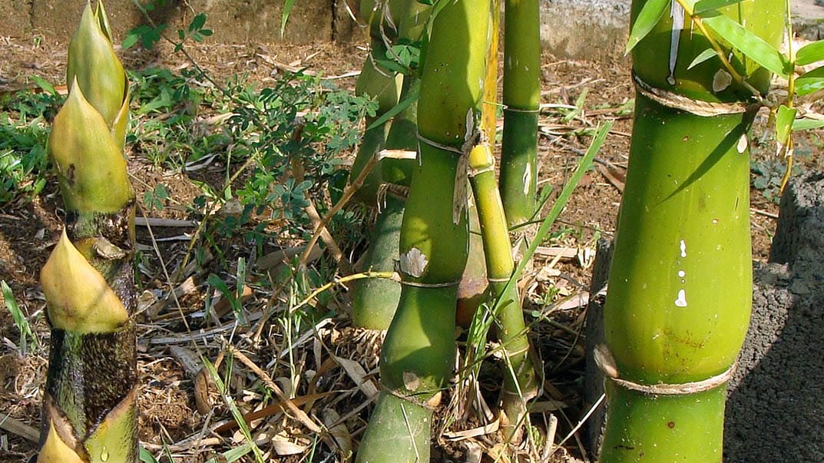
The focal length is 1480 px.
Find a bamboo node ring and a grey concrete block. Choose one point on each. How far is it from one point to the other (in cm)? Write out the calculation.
Bamboo node ring: pixel (657, 388), depth ≈ 71.2 cm
Grey concrete block: pixel (783, 345), depth ≈ 105.3 cm
Difference in the image plane ≈ 13.6 cm
Depth difference = 105.3 - 71.2 = 34.1 cm
Distance = √(difference in the image plane² + depth difference²) = √(13.6² + 34.1²) = 36.7 cm
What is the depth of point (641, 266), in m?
0.69
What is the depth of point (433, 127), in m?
0.88
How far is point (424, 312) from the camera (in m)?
0.94
